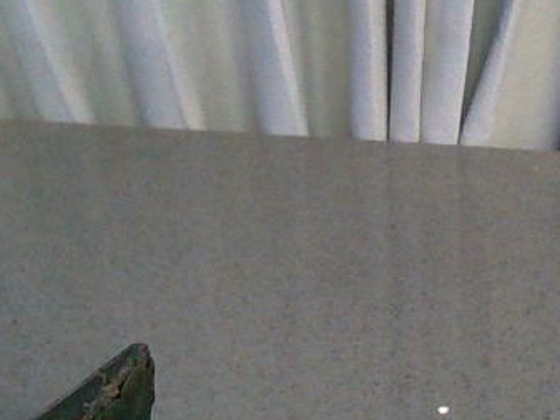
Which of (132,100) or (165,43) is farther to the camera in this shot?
(132,100)

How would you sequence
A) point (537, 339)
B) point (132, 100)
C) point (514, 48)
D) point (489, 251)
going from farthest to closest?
point (132, 100) → point (514, 48) → point (489, 251) → point (537, 339)

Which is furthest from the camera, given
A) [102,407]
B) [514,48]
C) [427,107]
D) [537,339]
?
[427,107]

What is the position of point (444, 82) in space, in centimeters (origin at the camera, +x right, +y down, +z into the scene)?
(15.6, -12.2, 61.4)

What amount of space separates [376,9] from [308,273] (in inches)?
10.22

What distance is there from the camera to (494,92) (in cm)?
60.1

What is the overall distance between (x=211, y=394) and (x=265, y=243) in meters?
0.16

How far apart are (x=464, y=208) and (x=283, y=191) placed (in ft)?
0.55

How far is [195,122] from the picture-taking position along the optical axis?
2.466 ft

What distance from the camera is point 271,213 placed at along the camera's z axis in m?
0.58

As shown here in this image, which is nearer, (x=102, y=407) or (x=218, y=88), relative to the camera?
(x=102, y=407)

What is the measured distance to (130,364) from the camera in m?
0.09

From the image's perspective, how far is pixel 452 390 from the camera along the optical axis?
385 mm

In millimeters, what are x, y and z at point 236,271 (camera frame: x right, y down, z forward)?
(-32, 47, 514)

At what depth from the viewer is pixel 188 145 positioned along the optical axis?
2.361 feet

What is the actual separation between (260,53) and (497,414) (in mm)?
435

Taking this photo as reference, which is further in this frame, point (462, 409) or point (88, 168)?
point (88, 168)

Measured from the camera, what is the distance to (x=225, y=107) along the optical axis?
0.74 metres

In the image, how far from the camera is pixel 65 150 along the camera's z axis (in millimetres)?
734

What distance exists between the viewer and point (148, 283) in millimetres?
514

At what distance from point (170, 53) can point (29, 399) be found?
393mm

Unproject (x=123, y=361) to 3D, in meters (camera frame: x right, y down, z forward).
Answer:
(-0.021, 0.021, 0.095)

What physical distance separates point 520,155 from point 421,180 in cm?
11.0
